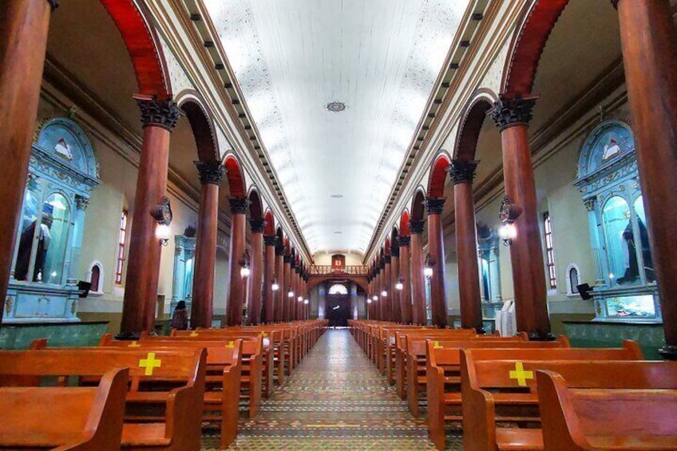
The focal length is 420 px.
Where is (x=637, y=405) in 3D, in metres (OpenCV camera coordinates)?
(1.34, 0.80, 1.89)

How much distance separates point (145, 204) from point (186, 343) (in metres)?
2.51

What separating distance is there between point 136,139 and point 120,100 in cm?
180

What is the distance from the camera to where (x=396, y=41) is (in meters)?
9.86

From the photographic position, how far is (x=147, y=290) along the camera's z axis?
641cm

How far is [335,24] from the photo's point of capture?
9.43 metres

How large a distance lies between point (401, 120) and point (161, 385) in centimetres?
1128

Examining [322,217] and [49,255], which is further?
[322,217]

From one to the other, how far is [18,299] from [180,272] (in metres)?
8.91

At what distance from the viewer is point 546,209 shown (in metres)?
12.7

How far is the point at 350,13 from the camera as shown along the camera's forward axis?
910 cm

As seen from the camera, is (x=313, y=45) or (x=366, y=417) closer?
(x=366, y=417)

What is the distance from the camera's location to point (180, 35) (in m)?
7.66

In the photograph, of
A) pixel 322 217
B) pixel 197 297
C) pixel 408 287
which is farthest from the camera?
pixel 322 217

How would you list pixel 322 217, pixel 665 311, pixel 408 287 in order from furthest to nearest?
pixel 322 217
pixel 408 287
pixel 665 311

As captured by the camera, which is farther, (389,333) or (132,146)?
(132,146)

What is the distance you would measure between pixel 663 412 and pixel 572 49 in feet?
27.0

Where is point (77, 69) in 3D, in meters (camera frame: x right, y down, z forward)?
(-5.42, -3.23, 8.76)

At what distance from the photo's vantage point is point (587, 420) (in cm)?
188

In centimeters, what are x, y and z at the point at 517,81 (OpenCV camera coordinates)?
(298, -239, 703)

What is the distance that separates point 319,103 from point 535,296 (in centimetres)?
899

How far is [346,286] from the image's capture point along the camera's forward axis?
41.8m

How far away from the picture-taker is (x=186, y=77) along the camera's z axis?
812 cm
